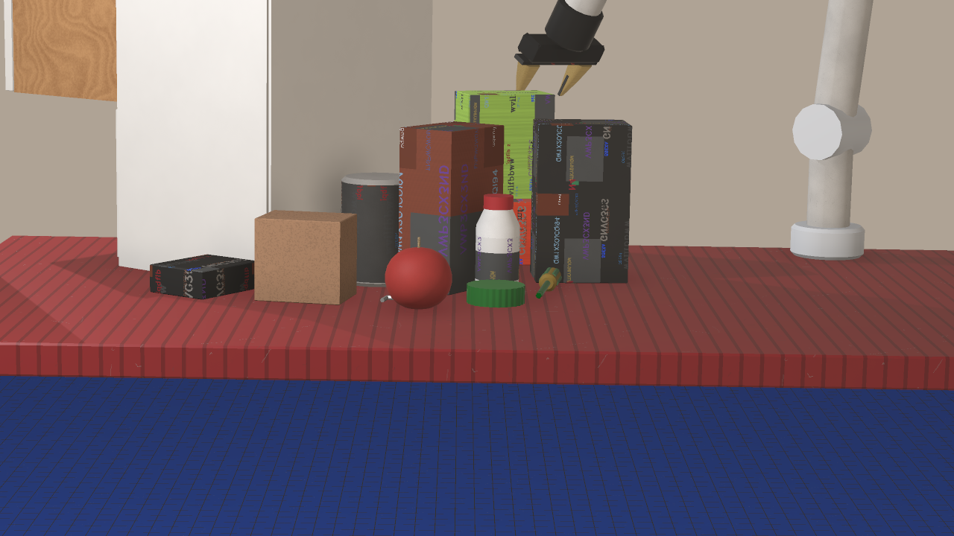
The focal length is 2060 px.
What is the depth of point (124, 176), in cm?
218.9
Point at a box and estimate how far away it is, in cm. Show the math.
Location: (305, 257)
Endpoints: (254, 257), (356, 257)
Size in the image = 356 - 254 = 102 px
Physical size: about 10.1 cm
Depth = focal length * physical size / size in the image = 2060 * 10.1 / 102 = 204.0 cm
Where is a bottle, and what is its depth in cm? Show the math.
Location: (497, 240)
Endpoints: (496, 279), (498, 194)
Size in the image = sqrt((498 - 496)^2 + (279 - 194)^2) = 85 px
Physical size: about 8.5 cm
Depth = focal length * physical size / size in the image = 2060 * 8.5 / 85 = 206.0 cm
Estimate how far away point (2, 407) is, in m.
5.145
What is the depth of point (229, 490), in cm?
442.1
